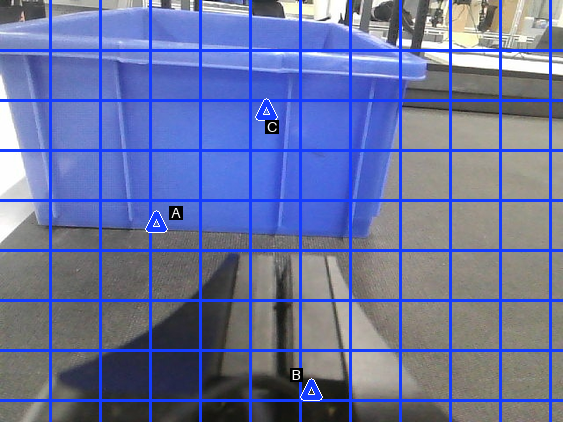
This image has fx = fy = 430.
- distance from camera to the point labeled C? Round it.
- 0.36 m
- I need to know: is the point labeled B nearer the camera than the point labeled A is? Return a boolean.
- true
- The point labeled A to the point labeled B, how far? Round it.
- 0.35 m
